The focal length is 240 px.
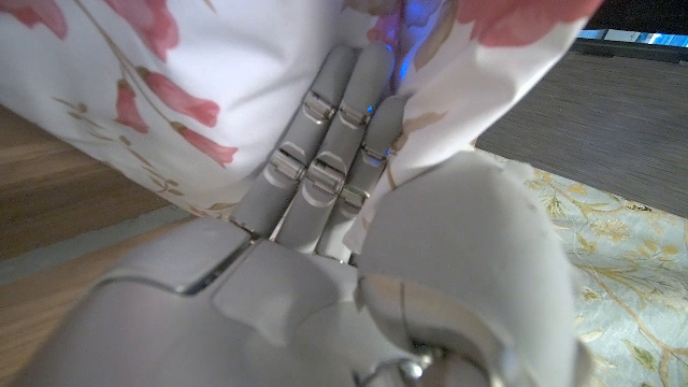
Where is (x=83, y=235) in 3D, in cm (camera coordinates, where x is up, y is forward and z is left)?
(-2.6, 19.8, 21.9)

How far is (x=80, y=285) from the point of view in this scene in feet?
0.695

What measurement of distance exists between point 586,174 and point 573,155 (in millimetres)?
127

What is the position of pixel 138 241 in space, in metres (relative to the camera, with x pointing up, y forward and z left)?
(-0.034, 0.226, 0.198)

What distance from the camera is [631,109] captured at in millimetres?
1252

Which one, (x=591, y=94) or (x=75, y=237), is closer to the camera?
(x=75, y=237)

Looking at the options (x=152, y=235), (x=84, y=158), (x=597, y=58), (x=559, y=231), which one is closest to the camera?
(x=84, y=158)

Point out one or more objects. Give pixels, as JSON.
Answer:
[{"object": "cloth", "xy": [194, 97]}]

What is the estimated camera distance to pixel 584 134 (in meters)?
1.411

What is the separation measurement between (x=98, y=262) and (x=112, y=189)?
2.67 inches

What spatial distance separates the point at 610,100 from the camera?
1.298 metres

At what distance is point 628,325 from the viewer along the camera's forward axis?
386 mm

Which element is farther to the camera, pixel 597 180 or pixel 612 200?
pixel 597 180

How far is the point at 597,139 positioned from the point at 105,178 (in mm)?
2043

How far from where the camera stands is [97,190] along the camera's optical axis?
191mm

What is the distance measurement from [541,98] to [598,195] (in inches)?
43.96

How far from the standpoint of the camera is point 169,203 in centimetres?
22.9

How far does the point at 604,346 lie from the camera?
1.209ft
